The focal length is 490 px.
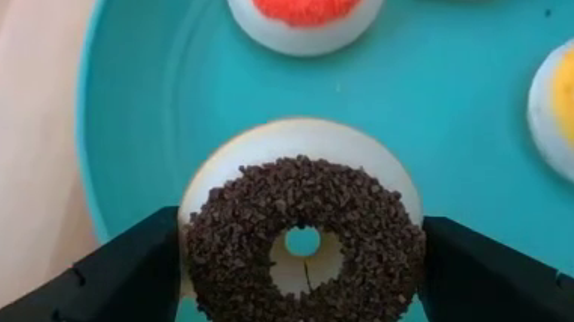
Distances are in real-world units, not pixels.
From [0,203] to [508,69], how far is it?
16.9cm

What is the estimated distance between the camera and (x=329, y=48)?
15.0 centimetres

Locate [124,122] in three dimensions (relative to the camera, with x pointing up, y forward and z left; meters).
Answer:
(0.011, 0.142, 0.048)

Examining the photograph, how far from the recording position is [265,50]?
15.9 centimetres

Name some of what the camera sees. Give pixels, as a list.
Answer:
- dark brown donut (302,253)

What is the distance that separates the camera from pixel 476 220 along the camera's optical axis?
0.150m

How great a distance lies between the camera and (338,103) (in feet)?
0.513

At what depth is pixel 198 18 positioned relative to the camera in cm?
15.8

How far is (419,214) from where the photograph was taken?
9.4 cm

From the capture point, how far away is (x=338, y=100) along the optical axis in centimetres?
15.7

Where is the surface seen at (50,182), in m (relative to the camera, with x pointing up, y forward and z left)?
(-0.007, 0.153, 0.076)

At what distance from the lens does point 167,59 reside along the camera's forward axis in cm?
15.4

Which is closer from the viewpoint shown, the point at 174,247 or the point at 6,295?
the point at 174,247

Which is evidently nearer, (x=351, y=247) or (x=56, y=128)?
(x=351, y=247)

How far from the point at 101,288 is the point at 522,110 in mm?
138

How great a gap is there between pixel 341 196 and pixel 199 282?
0.101ft

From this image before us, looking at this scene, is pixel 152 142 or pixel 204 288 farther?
pixel 152 142
